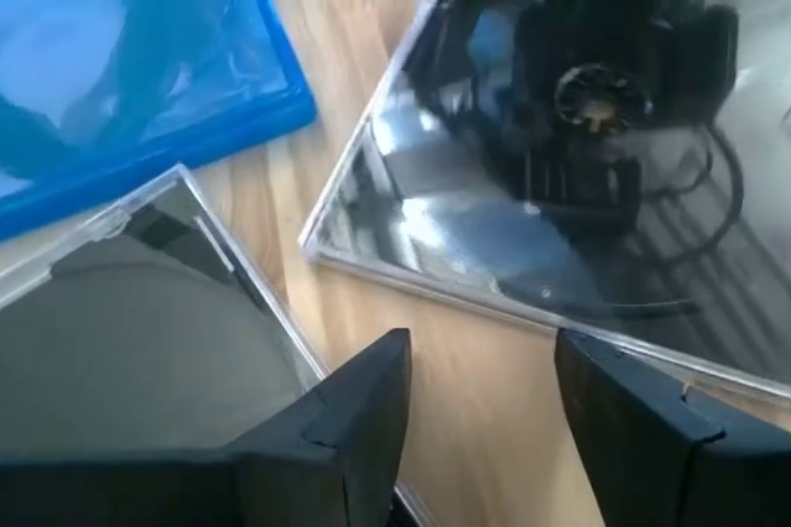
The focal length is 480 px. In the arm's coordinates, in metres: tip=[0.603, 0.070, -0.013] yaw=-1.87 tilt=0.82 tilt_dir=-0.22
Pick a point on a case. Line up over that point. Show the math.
Case: pixel (593, 177)
Where the gripper would land: (490, 354)
Offset right in the picture ≈ 0.031 m
Offset up in the picture ≈ 0.048 m
Picture right, in the arm's axes = (cos(yaw), sin(yaw)) = (cos(-1.87), sin(-1.87)) = (-0.295, -0.956)
Picture up, in the arm's axes = (-sin(yaw), cos(yaw)) = (0.956, -0.295)
Move = offset right × picture right + offset up × picture up = 0.031 × (-0.295, -0.956) + 0.048 × (0.956, -0.295) = (0.037, -0.044) m
Target = tip + move = (0.603, 0.070) + (0.037, -0.044) = (0.640, 0.026) m
Distance to move = √(0.037² + (-0.044)²) = 0.057 m
Lined up already (within 0.02 m)? 0.057 ≥ 0.02, so no
